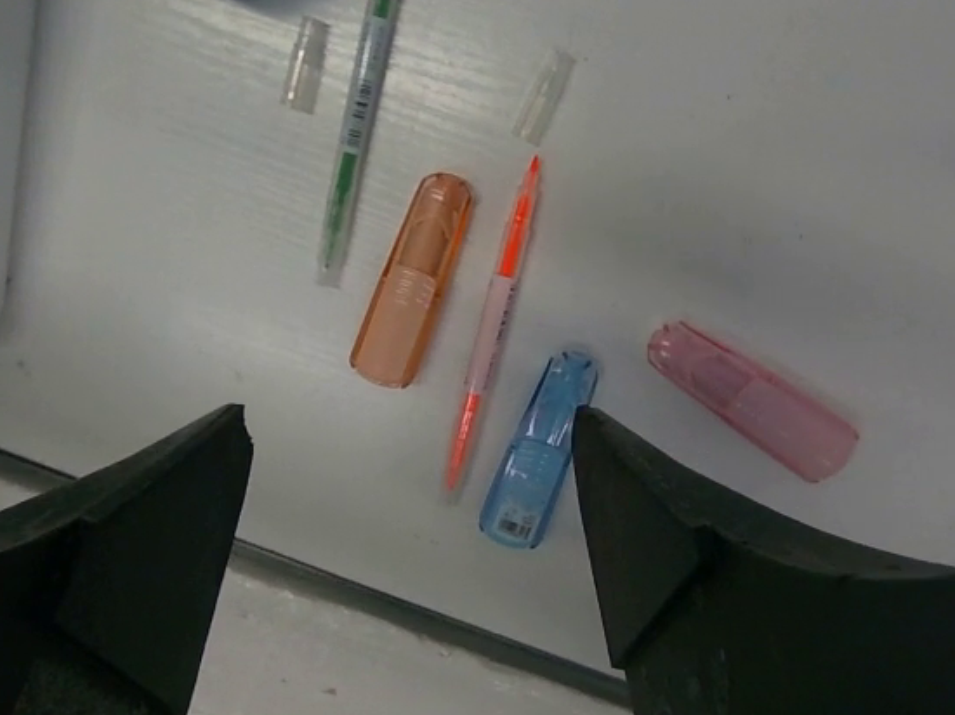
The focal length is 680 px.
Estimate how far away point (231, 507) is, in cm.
13.8
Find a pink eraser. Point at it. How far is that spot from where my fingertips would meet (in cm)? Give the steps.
Where the fingertips would meet: at (408, 424), depth ≈ 14.9 cm
Pink eraser: at (780, 419), depth ≈ 25.1 cm
Ahead = object depth − fingertip depth = 25.1 − 14.9 = 10.2 cm
Right of the fingertips ≈ 13.4 cm
Down from the fingertips ≈ 1.1 cm
Total distance = √(ahead² + right² + down²) = √(10.2² + 13.4² + 1.1²) = 16.9 cm
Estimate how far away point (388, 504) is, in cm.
29.5
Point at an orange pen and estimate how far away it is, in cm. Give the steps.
Location: (502, 285)
Edge pixels: (450, 500), (536, 156)
Size in pixels = √((536 − 450)² + (500 − 156)²) = 355 px
True size ≈ 14.4 cm
Distance from the camera = focal length × true size ÷ size in pixels = 680 × 14.4 ÷ 355 = 27.6 cm
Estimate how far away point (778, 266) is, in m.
0.247
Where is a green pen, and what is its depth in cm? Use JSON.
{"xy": [372, 63], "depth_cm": 24.8}
